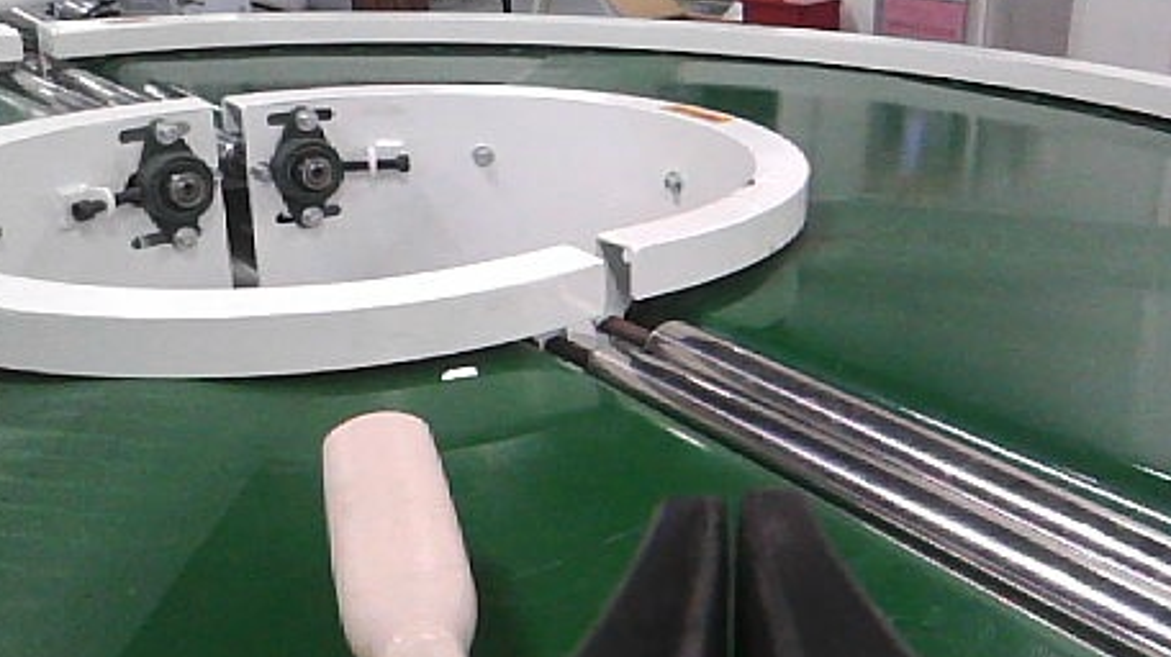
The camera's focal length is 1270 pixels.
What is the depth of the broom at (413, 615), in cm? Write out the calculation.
Physical span ≈ 3.5 cm
Endpoints: (345, 631), (475, 601)
Span in pixels = √((475 − 345)² + (631 − 601)²) = 133 px
Depth = focal length × physical span / span in pixels = 1270 × 3.5 / 133 = 33.4 cm
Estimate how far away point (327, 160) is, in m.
1.109
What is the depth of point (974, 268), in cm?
83.8
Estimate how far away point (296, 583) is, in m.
0.458
